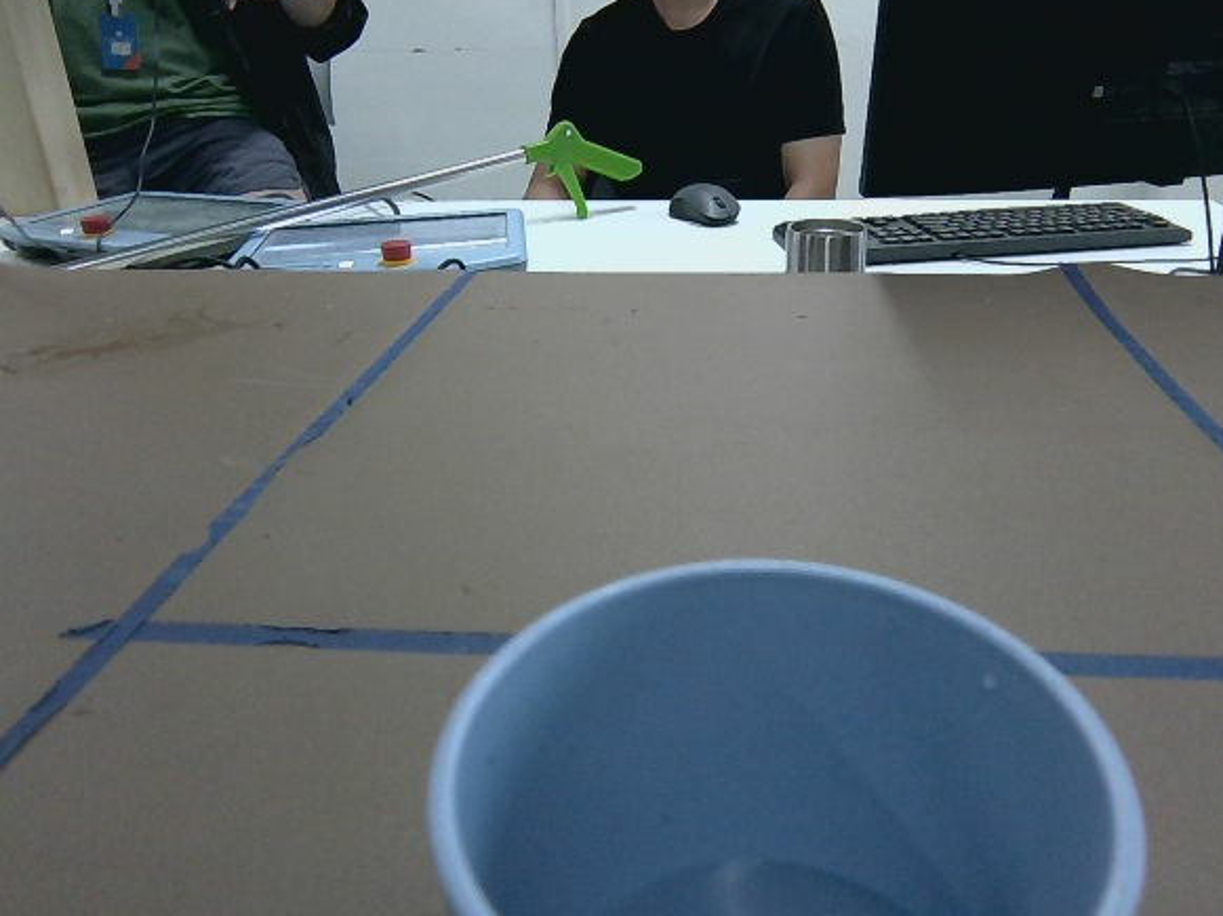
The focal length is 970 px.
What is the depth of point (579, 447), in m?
0.425
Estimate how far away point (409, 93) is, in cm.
249.7
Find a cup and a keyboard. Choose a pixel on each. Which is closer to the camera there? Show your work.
Cup: at (712, 738), depth ≈ 15.1 cm
Keyboard: at (979, 232), depth ≈ 107.6 cm
Depths: 15.1 < 107.6
Closer to the camera: cup
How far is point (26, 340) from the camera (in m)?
0.561
